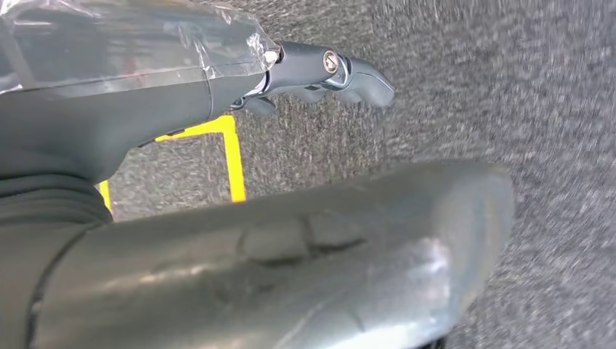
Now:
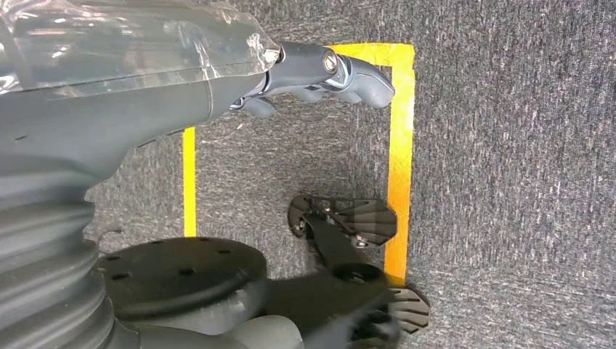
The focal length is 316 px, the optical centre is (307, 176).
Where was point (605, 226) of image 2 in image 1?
out of view
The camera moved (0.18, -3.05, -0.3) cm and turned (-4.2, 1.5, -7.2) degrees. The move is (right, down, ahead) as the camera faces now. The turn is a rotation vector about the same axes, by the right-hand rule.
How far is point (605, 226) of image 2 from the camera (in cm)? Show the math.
In image 1: out of view, so can't triangulate
Estimated depth: about 46.2 cm
